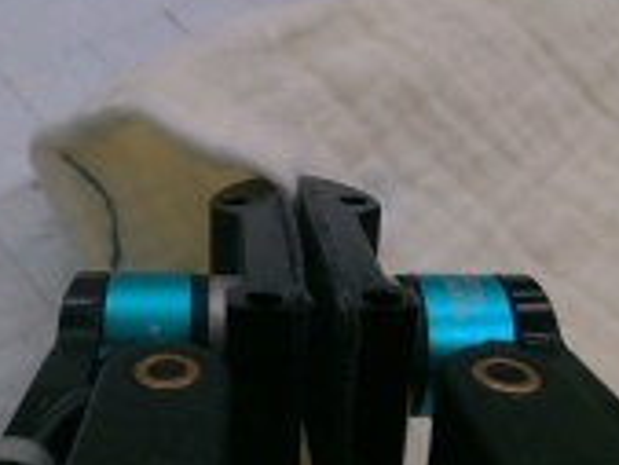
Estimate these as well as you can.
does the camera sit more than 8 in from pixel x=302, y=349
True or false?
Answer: False
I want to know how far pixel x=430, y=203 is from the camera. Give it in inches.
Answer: 5.4 in
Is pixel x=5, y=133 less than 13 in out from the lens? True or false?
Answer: True
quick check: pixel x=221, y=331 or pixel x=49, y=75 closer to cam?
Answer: Pixel x=221, y=331
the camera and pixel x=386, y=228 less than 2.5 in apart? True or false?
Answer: False
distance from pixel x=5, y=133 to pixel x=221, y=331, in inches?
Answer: 3.3 in
